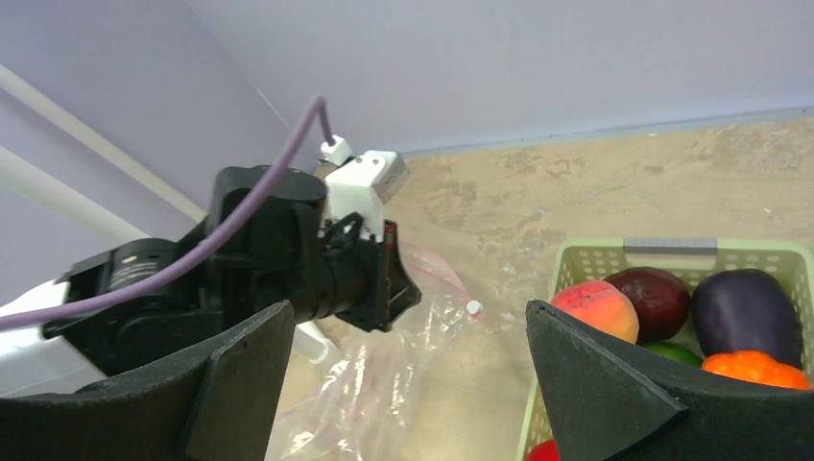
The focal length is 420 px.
To be in the horizontal centre of the wrist-camera image, the food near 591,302 would need to be nudged to the left.
As seen in the photo, from the pale green basket near 591,258 the gripper is off to the left.
